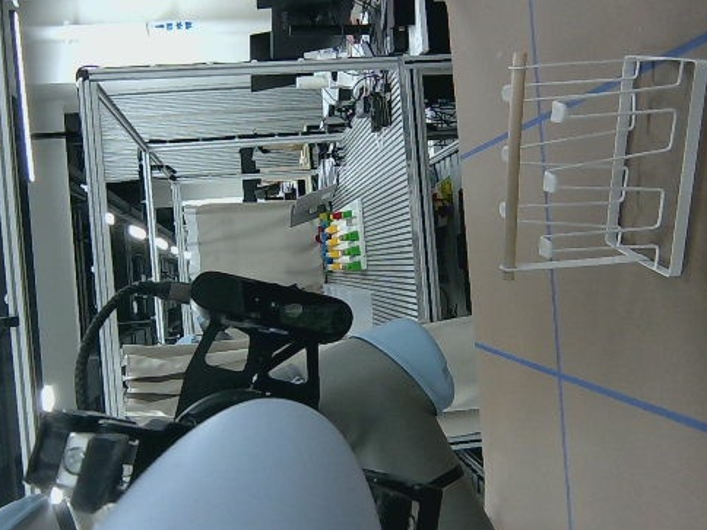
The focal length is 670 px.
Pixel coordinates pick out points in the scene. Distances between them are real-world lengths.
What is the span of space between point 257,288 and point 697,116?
543 millimetres

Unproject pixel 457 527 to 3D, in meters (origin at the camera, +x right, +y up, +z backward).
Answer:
(0.065, -0.165, -0.425)

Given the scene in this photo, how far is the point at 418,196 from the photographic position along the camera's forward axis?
6.830ft

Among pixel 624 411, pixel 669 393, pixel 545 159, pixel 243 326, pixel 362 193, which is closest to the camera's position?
pixel 243 326

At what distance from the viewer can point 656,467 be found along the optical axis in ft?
2.707

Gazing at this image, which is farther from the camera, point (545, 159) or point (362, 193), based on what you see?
point (362, 193)

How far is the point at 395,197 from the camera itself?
7.341 ft

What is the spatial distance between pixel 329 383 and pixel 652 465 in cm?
54.4

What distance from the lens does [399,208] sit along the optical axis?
2184mm

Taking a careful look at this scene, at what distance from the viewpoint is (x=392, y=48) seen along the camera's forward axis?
216.5 cm

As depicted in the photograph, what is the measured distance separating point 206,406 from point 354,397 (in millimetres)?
171

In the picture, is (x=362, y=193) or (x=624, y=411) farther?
(x=362, y=193)

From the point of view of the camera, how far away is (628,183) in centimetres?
82.7

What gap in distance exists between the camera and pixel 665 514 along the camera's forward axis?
81.7cm

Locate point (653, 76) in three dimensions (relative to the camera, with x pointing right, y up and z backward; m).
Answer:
(0.333, 0.209, -0.760)

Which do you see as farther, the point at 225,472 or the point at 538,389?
the point at 538,389

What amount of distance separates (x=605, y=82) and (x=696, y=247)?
0.259 m

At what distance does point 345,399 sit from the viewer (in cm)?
47.5

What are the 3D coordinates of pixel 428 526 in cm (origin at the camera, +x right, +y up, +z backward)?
(3.1, -10.7, -27.6)

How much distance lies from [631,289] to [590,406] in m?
0.216

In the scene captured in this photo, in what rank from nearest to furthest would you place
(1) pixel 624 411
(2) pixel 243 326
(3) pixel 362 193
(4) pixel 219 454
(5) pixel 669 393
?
(4) pixel 219 454
(2) pixel 243 326
(5) pixel 669 393
(1) pixel 624 411
(3) pixel 362 193

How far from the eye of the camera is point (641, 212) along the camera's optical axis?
0.803m

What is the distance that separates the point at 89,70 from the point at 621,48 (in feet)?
5.067
